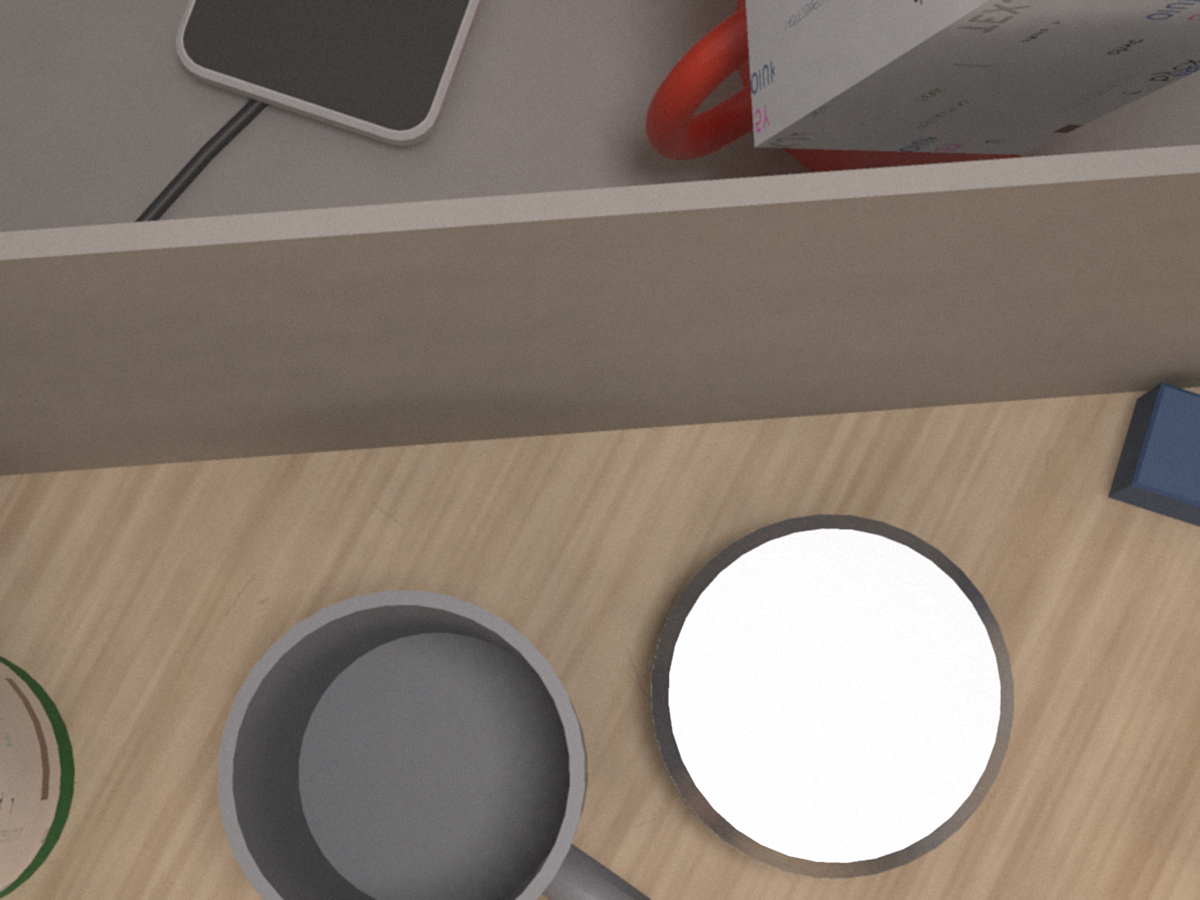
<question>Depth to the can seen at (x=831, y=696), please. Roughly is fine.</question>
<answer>508 mm.</answer>
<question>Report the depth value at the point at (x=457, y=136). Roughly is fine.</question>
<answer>561 mm.</answer>
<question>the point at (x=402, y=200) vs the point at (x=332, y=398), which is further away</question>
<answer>The point at (x=402, y=200).</answer>
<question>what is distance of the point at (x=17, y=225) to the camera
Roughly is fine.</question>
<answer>557 mm.</answer>
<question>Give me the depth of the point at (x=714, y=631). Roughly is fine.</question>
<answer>511 mm.</answer>
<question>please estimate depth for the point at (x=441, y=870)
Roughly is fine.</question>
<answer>533 mm.</answer>
